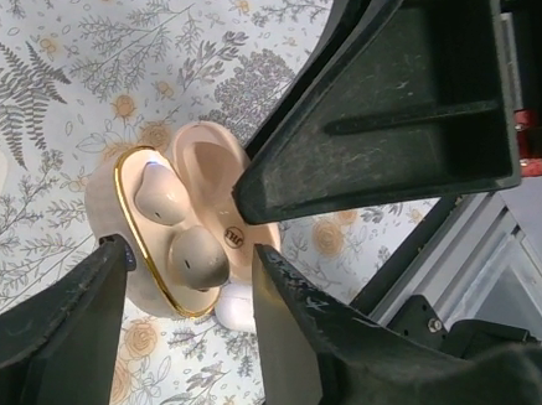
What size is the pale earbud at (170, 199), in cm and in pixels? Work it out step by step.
Real size ≈ 1.6 cm
Endpoints: (140, 184), (190, 209)
Size in the image = sqrt((190 - 140)^2 + (209 - 184)^2) = 56 px
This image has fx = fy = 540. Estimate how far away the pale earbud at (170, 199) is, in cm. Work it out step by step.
Depth = focal length * real size / size in the image = 540 * 1.6 / 56 = 15.4 cm
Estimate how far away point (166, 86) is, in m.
0.495
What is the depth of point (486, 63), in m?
0.149
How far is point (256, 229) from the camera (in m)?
0.159
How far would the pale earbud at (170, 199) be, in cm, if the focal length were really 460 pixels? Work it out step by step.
Depth = focal length * real size / size in the image = 460 * 1.6 / 56 = 13.1 cm
